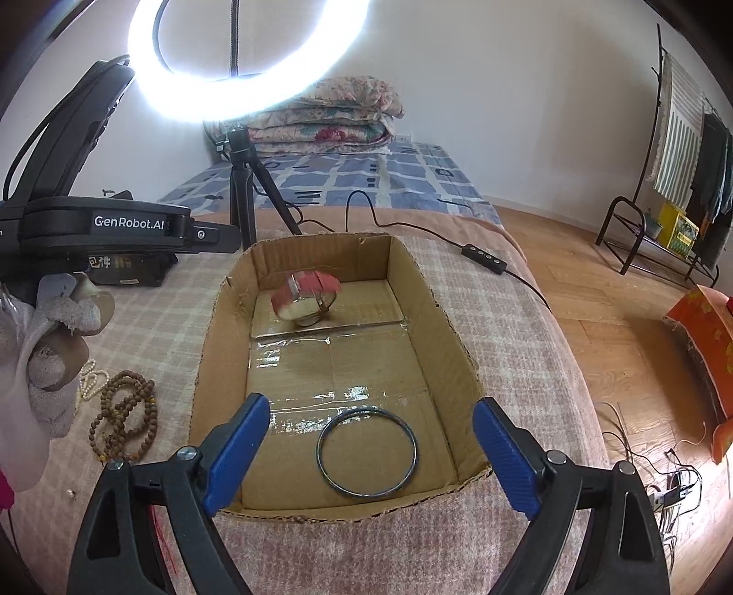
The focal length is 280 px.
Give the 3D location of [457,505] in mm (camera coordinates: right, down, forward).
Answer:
(63, 132, 161)

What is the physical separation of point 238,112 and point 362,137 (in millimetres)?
832

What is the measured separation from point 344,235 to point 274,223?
21.5 cm

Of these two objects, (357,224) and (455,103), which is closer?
(357,224)

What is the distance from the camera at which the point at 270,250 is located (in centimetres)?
28.9

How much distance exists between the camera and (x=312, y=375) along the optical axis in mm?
234

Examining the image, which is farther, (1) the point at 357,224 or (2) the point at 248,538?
(1) the point at 357,224

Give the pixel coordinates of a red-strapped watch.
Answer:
(304, 298)

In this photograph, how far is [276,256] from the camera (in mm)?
295

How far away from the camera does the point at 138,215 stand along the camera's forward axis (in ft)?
0.254

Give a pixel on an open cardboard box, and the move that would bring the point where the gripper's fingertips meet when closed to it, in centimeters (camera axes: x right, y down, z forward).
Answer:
(453,347), offset (5.9, -1.6, 6.4)

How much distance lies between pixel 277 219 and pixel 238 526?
453mm

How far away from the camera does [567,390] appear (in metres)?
0.224

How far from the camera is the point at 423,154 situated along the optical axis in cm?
102.9

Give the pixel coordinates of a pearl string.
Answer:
[92,380]

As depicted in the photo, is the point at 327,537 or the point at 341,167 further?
the point at 341,167

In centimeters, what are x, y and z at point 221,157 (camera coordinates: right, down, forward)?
(-66.3, -72.7, 99.8)

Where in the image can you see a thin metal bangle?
[366,452]

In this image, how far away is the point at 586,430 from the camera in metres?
0.193

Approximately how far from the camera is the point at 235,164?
26.2 cm

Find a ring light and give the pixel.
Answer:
[247, 68]

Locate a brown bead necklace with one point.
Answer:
[123,412]

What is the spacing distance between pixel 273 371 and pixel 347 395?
0.070 meters
